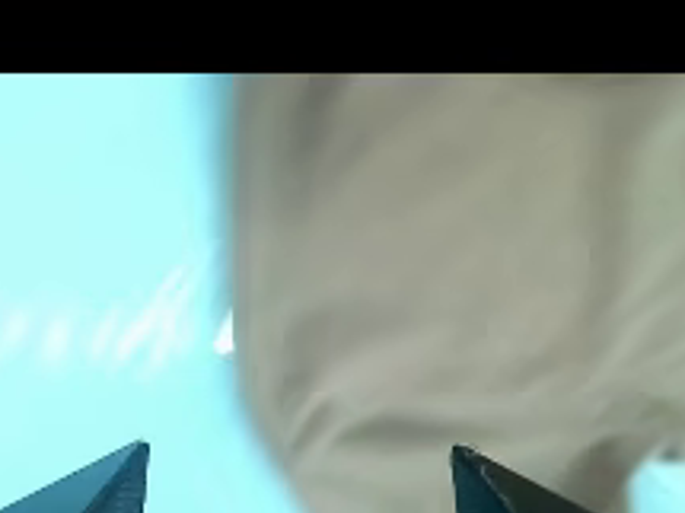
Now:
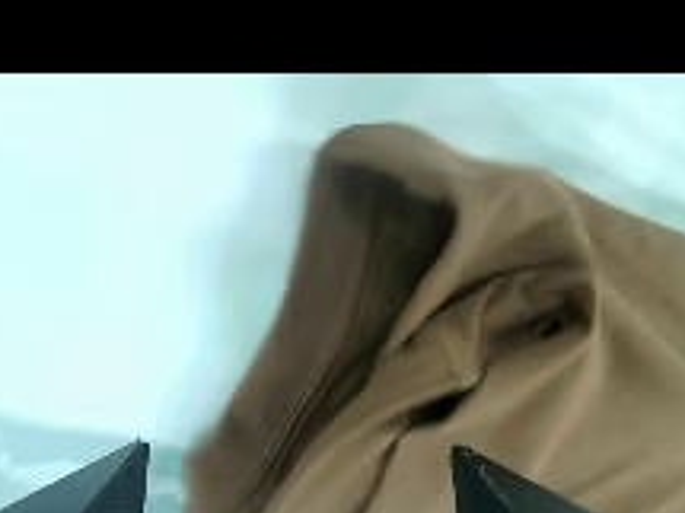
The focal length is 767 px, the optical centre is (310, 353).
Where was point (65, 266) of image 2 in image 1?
out of view
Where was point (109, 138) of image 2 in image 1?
out of view
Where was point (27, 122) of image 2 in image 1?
out of view
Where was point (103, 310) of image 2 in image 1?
out of view
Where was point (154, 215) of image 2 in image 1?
out of view
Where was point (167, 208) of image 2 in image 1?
out of view
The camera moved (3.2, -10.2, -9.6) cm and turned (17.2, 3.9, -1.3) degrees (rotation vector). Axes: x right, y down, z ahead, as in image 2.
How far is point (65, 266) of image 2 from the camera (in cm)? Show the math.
Match in image 1: out of view, so can't triangulate
Estimated depth ≈ 22.9 cm
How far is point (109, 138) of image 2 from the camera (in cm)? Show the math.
Match in image 1: out of view, so can't triangulate
Estimated depth ≈ 22.0 cm
